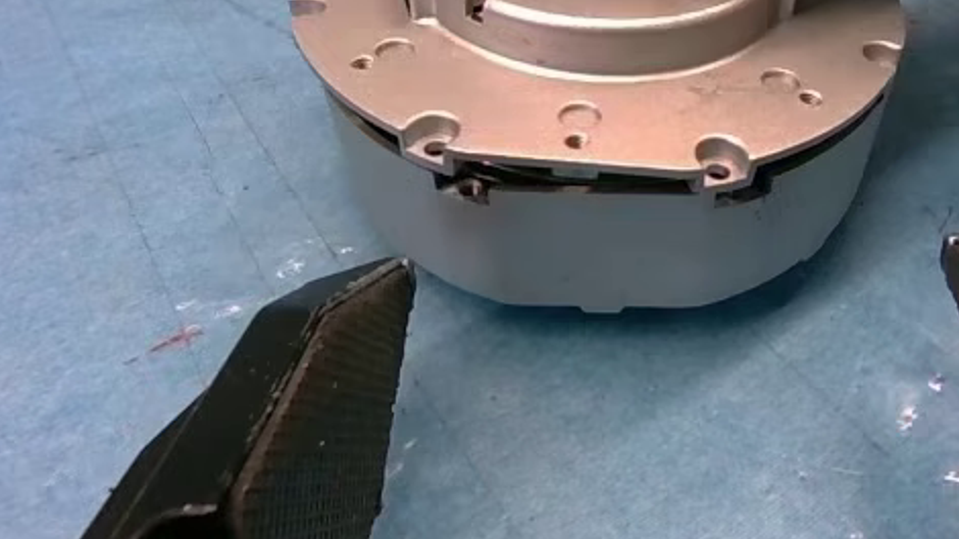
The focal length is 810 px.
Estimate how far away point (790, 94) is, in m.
0.112
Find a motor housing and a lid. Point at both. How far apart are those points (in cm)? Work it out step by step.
Motor housing: at (623, 223), depth ~ 10.5 cm
Lid: at (562, 17), depth ~ 11.1 cm
Gap across the image ~ 2.9 cm
Depth gap = 11.1 - 10.5 = 0.6 cm
Distance = sqrt(gap across the image**2 + depth gap**2) = sqrt(2.9**2 + 0.6**2) = 3.0 cm
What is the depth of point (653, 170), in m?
0.100
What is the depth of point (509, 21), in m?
0.113
